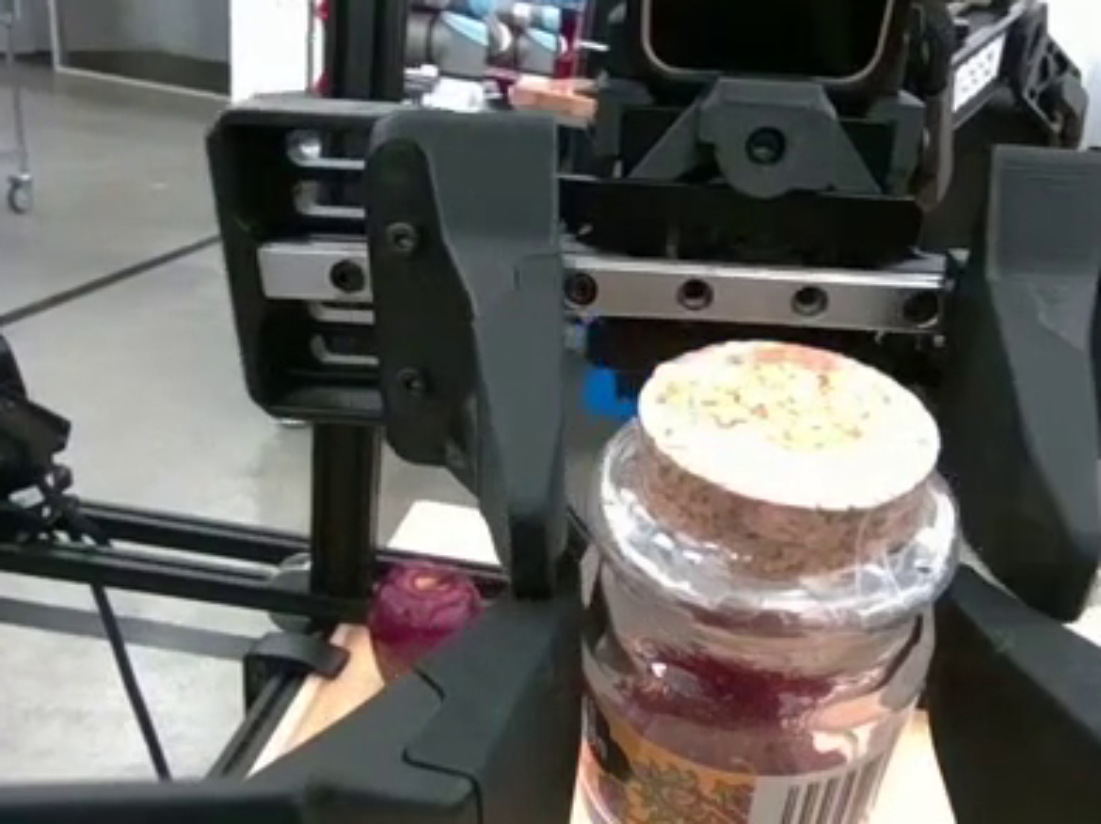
- Which edge of the photo, right or left, is the jar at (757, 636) nearer to?
- right
- Compared with panning left, does panning the camera right carry more or less chance of the jar blocking the middle of the view?
- more
- After a quarter turn to the right, which edge would the cork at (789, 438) be closer to, the top or bottom?
- bottom
- Suppose the gripper picks items starting from the bottom of the frame and working up. Which of the jar or the cork does it pick second?
- the cork
